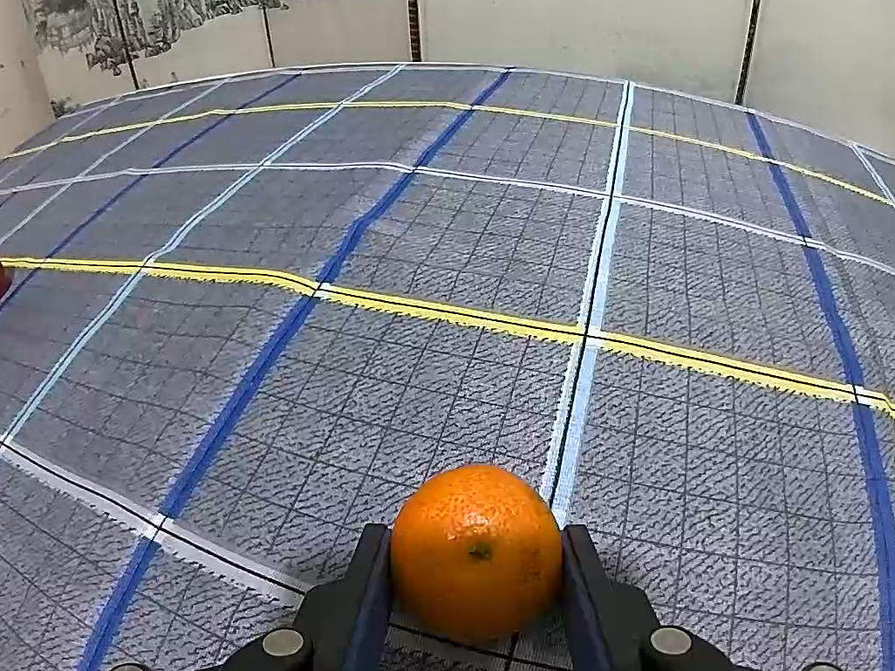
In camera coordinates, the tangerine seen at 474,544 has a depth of 10.1 centimeters.
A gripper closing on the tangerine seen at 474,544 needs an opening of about 3.6 centimeters.
